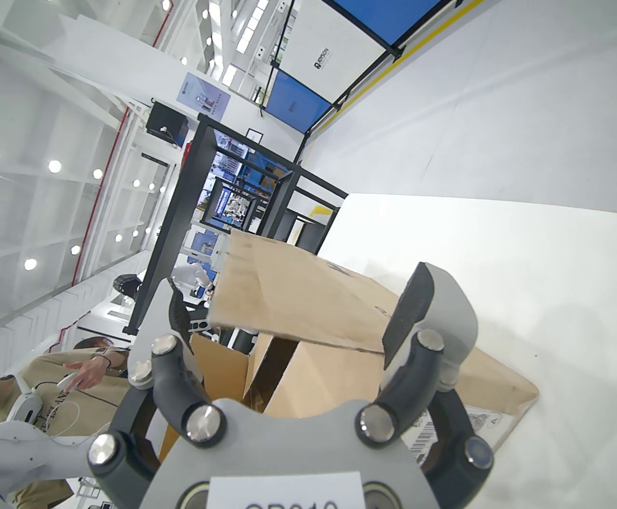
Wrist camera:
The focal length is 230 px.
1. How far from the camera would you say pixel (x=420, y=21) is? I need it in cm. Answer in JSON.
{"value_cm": 189.1}
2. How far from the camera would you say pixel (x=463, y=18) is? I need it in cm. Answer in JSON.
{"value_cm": 146.9}
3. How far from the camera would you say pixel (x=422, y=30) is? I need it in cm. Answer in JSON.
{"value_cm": 199.6}
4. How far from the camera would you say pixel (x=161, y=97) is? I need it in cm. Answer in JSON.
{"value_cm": 298.7}
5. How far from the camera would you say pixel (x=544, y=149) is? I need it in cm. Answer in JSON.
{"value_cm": 74.1}
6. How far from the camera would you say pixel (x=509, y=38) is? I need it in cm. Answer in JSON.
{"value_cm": 107.0}
